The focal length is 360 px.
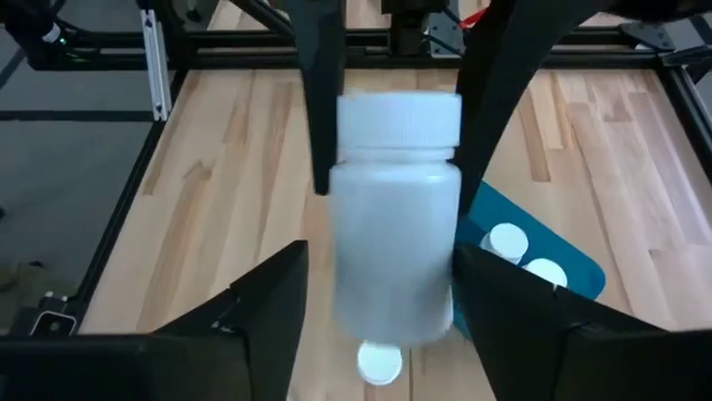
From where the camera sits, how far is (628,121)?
1.603 ft

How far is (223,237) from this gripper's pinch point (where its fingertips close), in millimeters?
374

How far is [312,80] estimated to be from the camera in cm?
10.1

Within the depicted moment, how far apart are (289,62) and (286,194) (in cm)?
23.8

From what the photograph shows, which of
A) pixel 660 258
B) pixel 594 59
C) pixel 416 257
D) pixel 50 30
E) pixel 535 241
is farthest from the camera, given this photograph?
pixel 50 30

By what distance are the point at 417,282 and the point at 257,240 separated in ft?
1.20

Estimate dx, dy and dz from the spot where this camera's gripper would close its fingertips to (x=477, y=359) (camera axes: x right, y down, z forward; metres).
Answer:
(0.112, 0.140, 0.247)

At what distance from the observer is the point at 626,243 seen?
1.328 feet

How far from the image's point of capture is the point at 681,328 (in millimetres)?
358

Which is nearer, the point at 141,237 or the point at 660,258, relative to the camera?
the point at 660,258

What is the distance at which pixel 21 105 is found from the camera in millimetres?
1735

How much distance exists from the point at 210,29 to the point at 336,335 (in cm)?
55.3

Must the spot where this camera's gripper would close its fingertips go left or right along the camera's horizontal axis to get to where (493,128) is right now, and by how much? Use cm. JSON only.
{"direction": "right", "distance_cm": 2.9}

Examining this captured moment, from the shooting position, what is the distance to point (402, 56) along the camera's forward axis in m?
0.55

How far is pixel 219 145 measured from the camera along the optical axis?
0.52 metres

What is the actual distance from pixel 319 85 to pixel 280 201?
1.218 feet

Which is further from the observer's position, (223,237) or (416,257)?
(223,237)

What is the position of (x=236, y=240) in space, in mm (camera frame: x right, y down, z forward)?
(-142, 50, 438)

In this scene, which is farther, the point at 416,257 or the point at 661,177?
the point at 661,177

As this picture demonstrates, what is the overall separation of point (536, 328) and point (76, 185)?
6.002ft

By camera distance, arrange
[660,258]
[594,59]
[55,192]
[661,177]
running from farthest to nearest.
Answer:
[55,192], [594,59], [661,177], [660,258]

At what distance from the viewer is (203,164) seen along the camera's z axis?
1.640ft

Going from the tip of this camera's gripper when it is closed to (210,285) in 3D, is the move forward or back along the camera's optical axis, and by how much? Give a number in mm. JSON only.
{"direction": "forward", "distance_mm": 303}

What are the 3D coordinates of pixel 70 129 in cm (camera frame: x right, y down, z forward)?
(-128.6, -31.1, 162.9)

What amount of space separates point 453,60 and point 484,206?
264 millimetres

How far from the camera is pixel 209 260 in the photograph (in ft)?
1.40

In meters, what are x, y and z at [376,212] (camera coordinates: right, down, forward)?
(0.006, 0.003, 0.092)
